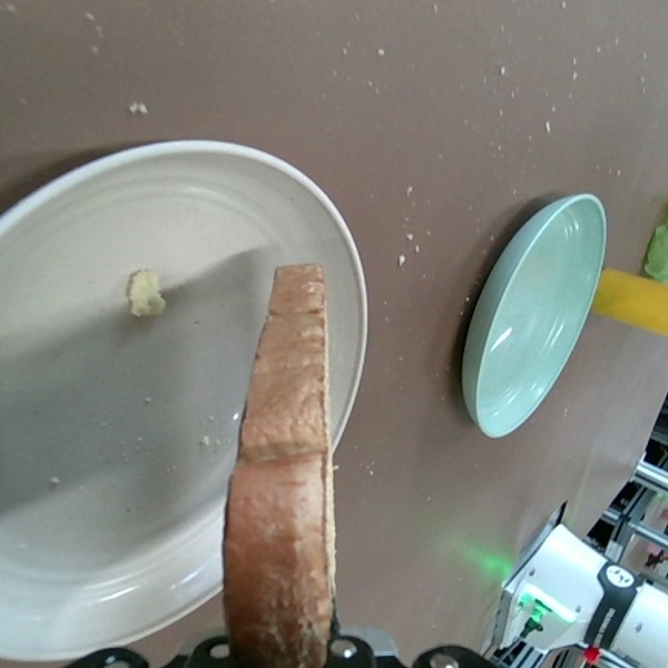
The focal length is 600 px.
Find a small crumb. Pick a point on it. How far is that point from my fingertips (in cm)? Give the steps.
Where the fingertips would meet: at (295, 603), depth ~ 16.4 cm
Small crumb: at (147, 293), depth ~ 20.5 cm
Forward = object depth - fingertip depth = 20.5 - 16.4 = 4.1 cm
Right of the fingertips ~ -5.3 cm
Down from the fingertips ~ -9.1 cm
Total distance = sqrt(forward**2 + right**2 + down**2) = sqrt(4.1**2 + (-5.3)**2 + (-9.1)**2) = 11.3 cm
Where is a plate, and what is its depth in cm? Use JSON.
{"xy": [19, 587], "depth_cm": 20.5}
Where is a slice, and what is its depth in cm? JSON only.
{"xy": [283, 509], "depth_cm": 10.9}
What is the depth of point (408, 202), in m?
0.316
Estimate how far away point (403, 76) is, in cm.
27.4
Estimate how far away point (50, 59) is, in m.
0.164
